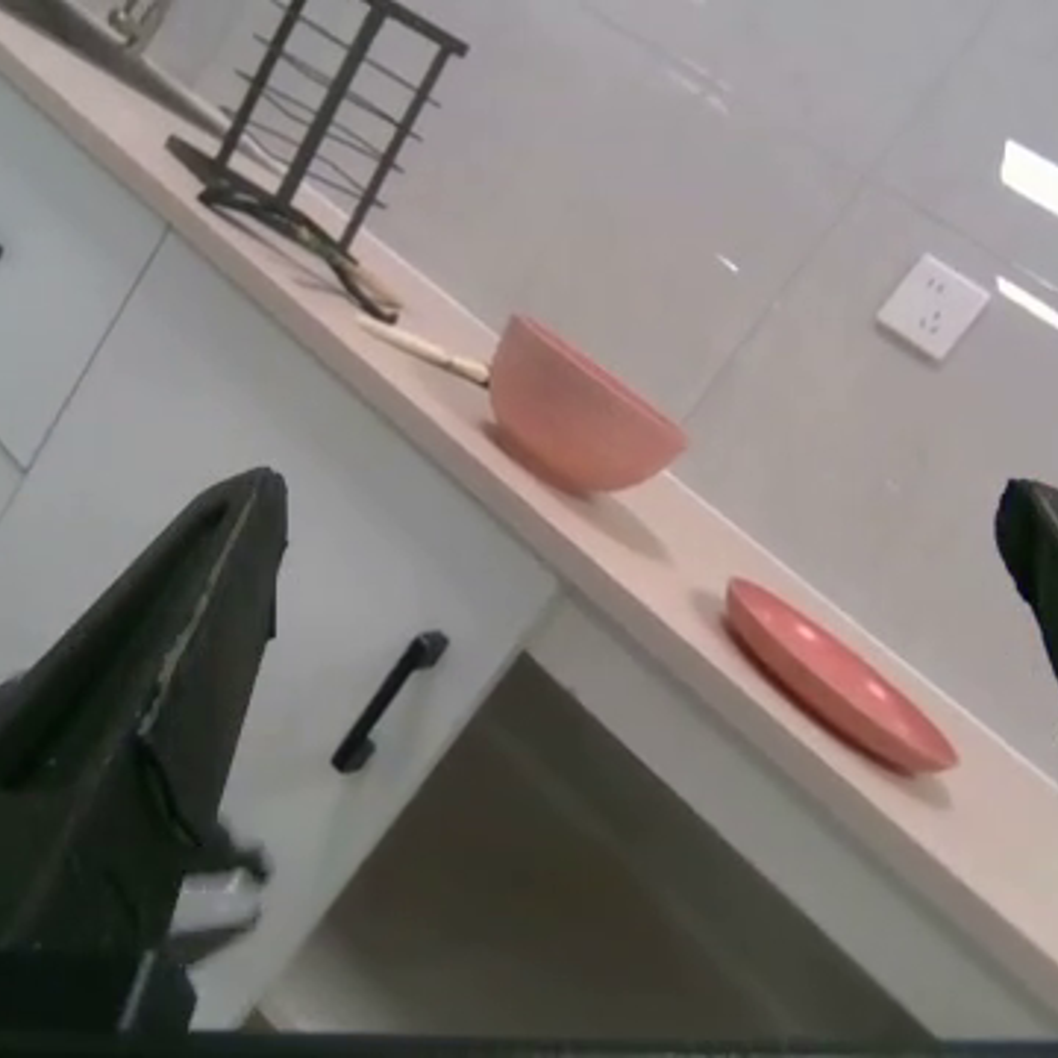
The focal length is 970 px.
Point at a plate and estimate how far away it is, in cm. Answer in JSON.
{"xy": [821, 671], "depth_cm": 54.4}
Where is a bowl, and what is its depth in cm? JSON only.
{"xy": [592, 439], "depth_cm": 59.7}
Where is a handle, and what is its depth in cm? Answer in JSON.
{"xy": [427, 645], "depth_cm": 56.3}
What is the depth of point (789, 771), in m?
0.486
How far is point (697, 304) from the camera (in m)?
1.135
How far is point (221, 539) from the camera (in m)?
0.111
